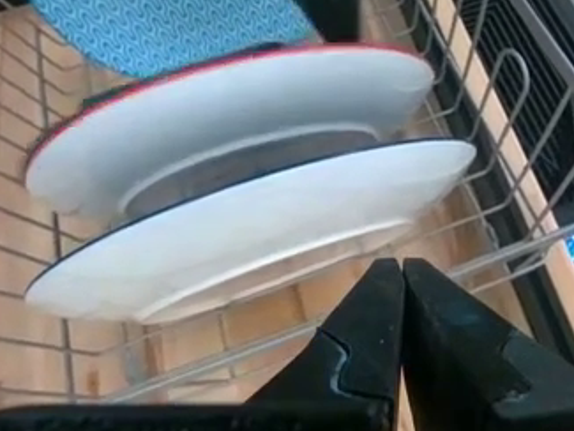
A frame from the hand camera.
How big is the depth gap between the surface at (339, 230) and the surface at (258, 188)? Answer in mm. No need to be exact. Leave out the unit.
39
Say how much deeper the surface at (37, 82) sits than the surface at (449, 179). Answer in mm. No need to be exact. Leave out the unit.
270
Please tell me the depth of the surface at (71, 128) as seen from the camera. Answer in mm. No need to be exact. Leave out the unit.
231
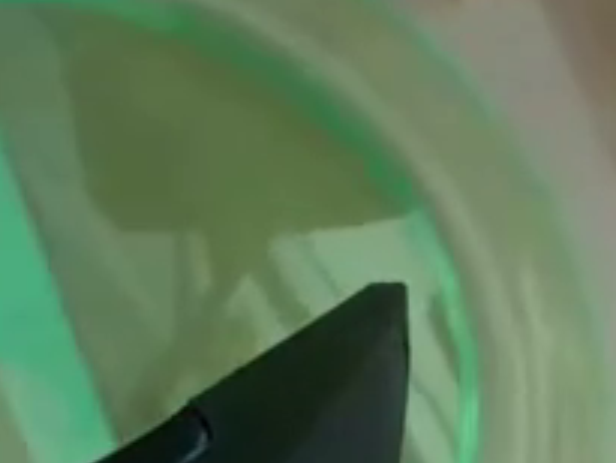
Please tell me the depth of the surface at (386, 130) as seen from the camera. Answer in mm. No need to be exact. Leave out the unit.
131
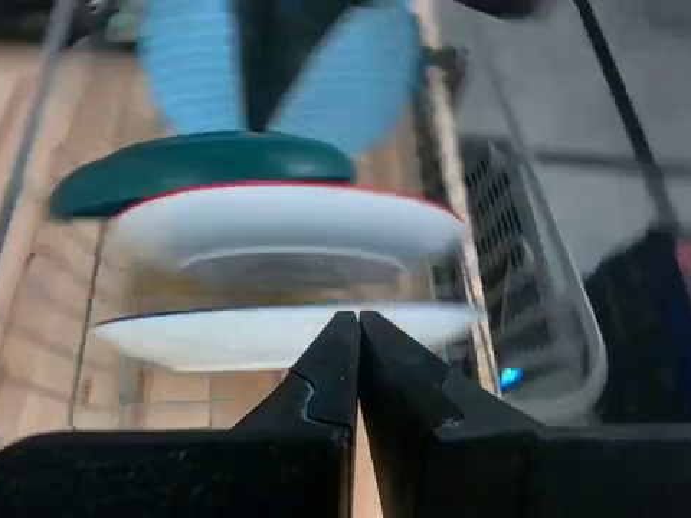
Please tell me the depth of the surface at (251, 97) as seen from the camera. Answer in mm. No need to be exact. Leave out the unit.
204
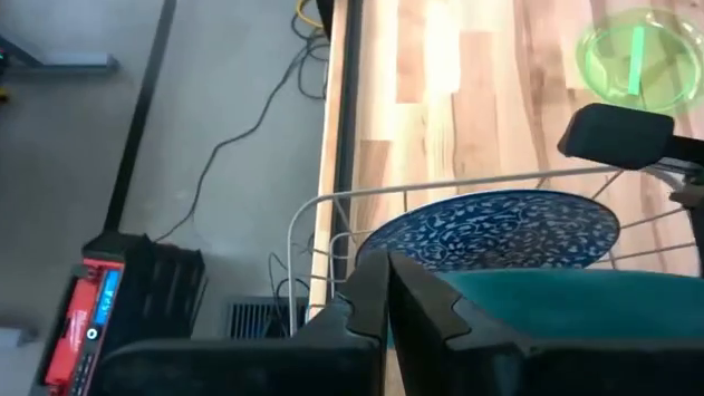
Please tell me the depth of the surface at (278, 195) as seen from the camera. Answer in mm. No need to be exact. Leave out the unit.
1376
